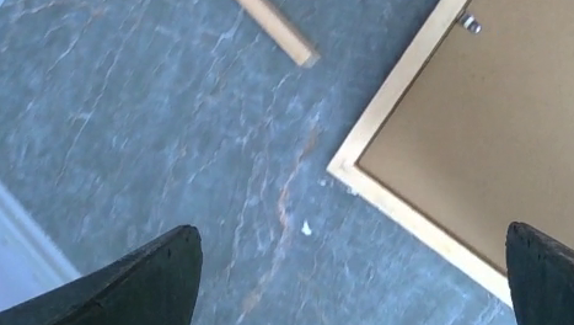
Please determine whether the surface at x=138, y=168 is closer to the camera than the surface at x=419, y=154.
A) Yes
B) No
B
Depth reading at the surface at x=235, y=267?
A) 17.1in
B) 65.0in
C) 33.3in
A
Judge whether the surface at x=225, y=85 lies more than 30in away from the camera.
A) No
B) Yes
A
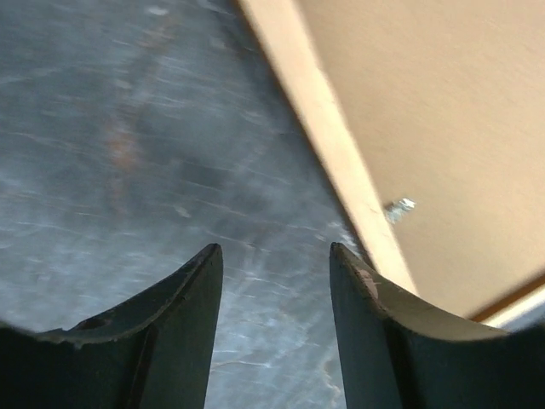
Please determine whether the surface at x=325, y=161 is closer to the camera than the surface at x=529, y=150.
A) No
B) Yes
B
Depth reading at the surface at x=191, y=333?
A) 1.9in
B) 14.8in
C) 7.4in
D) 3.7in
D
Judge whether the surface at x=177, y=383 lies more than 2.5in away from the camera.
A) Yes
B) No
A
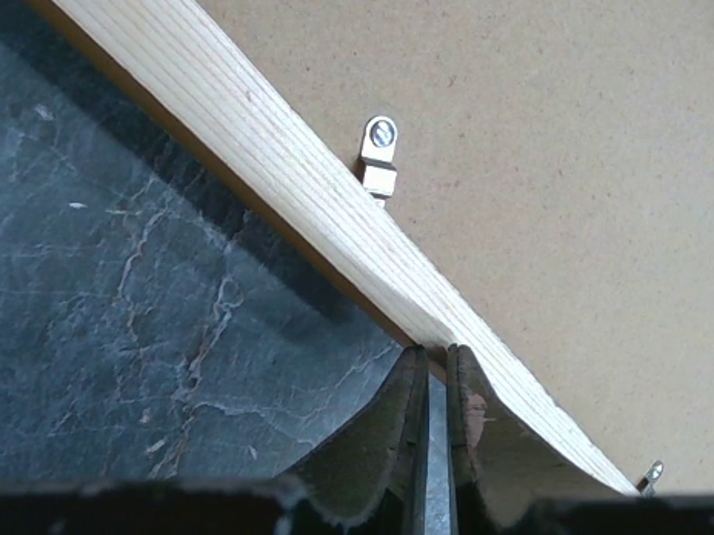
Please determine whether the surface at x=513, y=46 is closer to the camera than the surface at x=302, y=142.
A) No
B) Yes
A
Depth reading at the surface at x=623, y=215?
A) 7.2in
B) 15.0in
A
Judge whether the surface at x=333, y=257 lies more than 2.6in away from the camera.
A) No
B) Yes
B
